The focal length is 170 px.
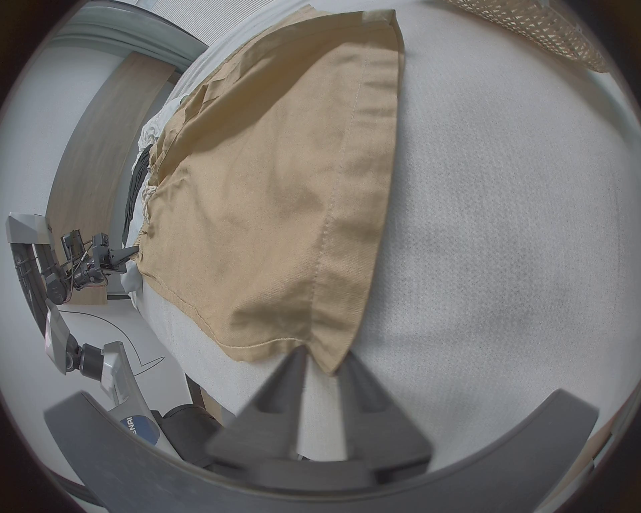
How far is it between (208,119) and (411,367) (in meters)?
0.262

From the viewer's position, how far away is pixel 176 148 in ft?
0.557

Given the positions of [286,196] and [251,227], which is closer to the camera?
[286,196]

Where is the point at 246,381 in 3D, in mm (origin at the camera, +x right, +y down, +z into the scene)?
(-59, 98, 113)

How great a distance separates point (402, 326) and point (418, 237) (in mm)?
39

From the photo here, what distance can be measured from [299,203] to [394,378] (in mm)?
99

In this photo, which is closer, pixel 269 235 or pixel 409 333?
pixel 409 333

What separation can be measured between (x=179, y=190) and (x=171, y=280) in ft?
0.411

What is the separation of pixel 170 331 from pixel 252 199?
9.77 inches

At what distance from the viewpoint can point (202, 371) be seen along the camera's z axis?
0.490 ft

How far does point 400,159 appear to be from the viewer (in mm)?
70

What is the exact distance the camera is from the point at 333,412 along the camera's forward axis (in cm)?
7.9

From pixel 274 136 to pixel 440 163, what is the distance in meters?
0.110

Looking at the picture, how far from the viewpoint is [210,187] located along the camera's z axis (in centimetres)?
14.9

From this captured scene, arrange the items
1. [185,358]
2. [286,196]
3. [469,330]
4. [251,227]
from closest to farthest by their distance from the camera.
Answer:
1. [469,330]
2. [286,196]
3. [251,227]
4. [185,358]

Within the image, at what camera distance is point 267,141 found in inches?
4.52

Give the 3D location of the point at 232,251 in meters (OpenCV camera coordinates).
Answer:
(-0.068, -0.004, 0.127)

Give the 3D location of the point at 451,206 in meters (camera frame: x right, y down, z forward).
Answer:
(0.055, -0.021, 0.060)

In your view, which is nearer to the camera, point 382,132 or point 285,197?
point 382,132

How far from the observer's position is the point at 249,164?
124mm

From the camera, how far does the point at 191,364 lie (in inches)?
6.49

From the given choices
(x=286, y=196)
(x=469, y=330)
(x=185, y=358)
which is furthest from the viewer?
(x=185, y=358)

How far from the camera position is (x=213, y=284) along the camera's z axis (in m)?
0.138
